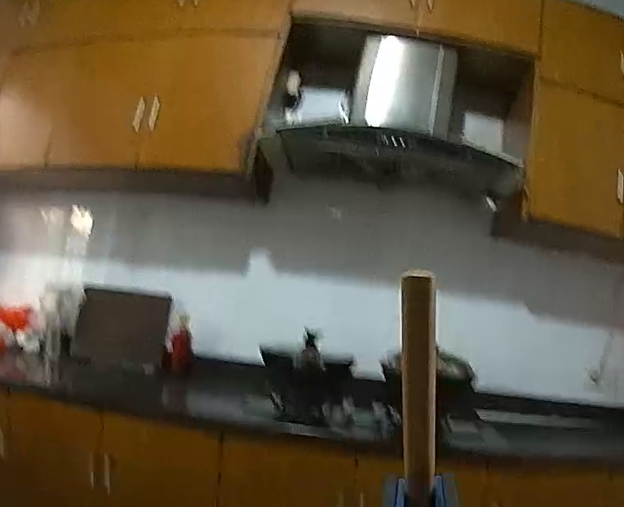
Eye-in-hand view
[request] From the camera, how far is point [165, 300]?
[reply] 1.90 m
[request] Need to know how much deeper point [93, 224] is than point [558, 106].
[reply] 0.46 m
[request] Depth of point [321, 158] from the viewer?
[reply] 1.71 m
[request] Which is further off, point [535, 216] or point [371, 327]?
[reply] point [371, 327]
